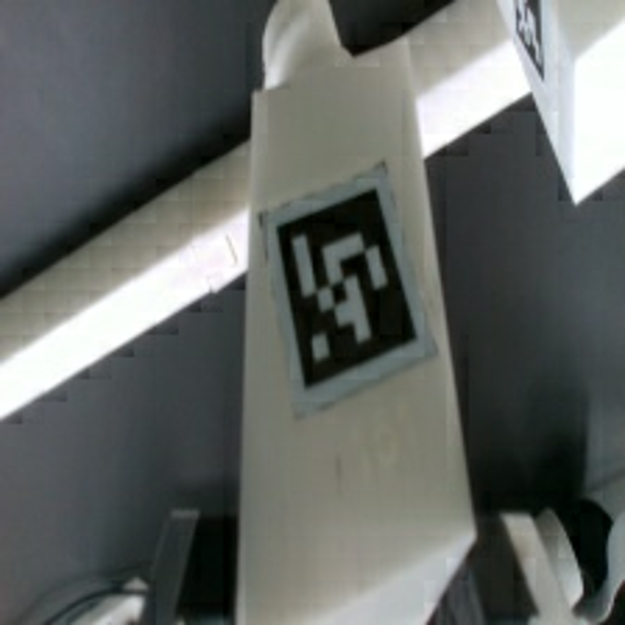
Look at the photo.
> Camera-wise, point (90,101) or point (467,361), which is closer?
point (90,101)
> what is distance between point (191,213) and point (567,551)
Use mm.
388 millimetres
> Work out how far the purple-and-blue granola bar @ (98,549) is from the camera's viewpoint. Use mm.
not in the image
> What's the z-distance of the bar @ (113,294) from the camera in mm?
210 millimetres
